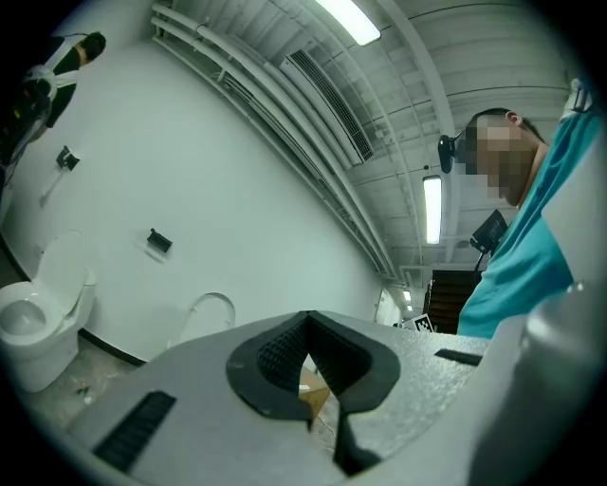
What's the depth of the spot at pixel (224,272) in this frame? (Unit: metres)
1.111 metres from the camera.
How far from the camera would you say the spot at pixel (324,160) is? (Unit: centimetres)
I'd estimate 148.9 centimetres.
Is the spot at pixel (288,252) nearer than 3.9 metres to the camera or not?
Yes
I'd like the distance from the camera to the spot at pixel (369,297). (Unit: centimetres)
The depth is 311.0 centimetres.
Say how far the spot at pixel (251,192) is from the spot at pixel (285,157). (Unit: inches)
Around 22.8 inches, point to point.
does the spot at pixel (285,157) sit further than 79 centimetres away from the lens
Yes
